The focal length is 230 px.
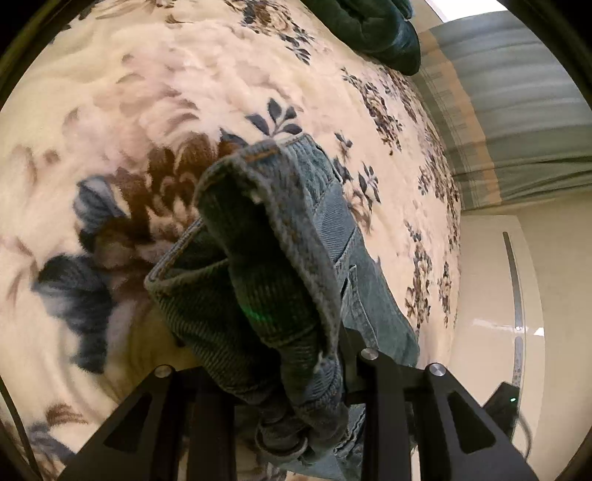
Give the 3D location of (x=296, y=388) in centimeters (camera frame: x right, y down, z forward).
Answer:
(0.0, 4.2, 6.1)

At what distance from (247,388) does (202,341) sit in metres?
0.021

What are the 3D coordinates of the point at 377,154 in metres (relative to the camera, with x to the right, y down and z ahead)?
(0.144, -0.175, 0.369)

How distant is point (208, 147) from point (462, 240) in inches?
55.64

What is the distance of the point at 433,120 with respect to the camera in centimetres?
106.7

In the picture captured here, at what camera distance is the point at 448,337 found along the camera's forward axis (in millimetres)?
661

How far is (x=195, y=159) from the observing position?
14.6 centimetres

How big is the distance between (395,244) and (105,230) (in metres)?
0.385

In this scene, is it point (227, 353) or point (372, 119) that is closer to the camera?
point (227, 353)

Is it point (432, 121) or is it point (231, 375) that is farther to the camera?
point (432, 121)

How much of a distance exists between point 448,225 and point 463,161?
766 mm

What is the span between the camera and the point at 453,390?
5.1cm

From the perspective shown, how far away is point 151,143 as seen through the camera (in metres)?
0.122

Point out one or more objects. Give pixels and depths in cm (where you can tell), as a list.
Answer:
- floral bed cover (166, 92): 12.8 cm
- dark green cloth (370, 26)
- grey curtain (518, 122)

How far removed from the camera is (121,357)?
0.317ft

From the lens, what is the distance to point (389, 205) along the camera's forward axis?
1.201 feet

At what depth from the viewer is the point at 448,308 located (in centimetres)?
66.5

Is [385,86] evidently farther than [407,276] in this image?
Yes
